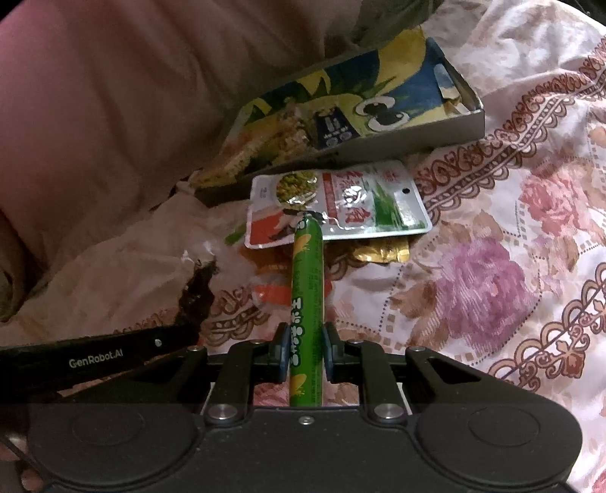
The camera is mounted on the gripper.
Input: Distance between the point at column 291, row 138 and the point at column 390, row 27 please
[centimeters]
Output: 40.5 centimeters.
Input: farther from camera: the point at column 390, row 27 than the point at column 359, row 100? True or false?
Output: True.
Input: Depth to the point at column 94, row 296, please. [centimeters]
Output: 31.2 centimeters.
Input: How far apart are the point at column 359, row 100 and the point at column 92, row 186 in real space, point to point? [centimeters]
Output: 53.5 centimeters.
